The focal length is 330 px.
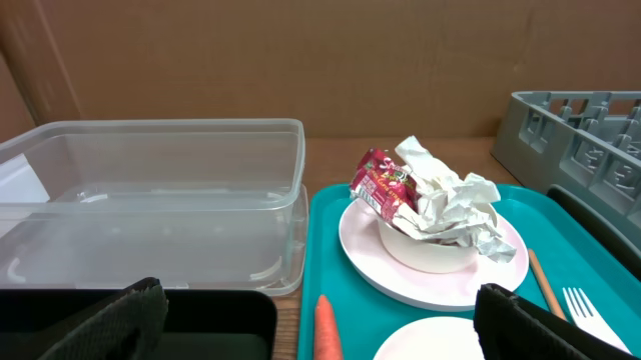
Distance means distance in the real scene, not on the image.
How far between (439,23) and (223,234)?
47.2 cm

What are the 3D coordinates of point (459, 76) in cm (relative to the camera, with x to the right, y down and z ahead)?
(23.8, -18.1, 56.0)

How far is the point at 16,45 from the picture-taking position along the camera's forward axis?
0.54m

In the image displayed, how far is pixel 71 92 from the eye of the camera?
57.6 cm

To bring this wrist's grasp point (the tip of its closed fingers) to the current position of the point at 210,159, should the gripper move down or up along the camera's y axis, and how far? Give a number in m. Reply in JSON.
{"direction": "up", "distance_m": 0.062}

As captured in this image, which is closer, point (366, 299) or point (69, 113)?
point (366, 299)

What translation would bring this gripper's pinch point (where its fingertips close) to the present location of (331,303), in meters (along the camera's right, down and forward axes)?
(0.009, 0.075, 0.192)

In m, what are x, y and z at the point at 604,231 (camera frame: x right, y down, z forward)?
(0.291, 0.052, 0.331)

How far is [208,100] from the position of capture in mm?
583

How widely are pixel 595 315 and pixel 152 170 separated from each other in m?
0.50

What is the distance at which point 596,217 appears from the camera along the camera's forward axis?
0.34 m

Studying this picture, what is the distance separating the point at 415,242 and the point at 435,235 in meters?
0.02

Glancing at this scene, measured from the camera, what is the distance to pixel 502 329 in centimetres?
8.2

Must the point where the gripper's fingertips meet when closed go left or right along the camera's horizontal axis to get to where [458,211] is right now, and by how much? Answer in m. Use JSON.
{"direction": "right", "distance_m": 0.111}

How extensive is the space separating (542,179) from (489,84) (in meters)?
0.22

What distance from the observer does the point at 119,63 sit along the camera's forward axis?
550mm

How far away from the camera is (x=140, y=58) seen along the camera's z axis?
1.793ft

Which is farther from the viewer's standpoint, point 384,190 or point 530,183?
point 530,183

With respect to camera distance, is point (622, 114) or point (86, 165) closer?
point (86, 165)

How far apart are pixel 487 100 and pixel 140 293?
631mm

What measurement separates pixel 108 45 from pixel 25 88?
0.19 meters

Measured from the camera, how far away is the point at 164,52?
542 millimetres

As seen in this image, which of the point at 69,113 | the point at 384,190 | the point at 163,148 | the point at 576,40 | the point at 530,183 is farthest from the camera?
the point at 69,113

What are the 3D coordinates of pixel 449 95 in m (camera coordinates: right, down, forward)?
(0.227, -0.153, 0.577)

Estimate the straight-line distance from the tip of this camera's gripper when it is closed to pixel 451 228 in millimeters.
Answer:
203

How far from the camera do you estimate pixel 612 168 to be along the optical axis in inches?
13.08

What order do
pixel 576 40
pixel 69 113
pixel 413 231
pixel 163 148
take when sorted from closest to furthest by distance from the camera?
pixel 413 231 < pixel 163 148 < pixel 576 40 < pixel 69 113
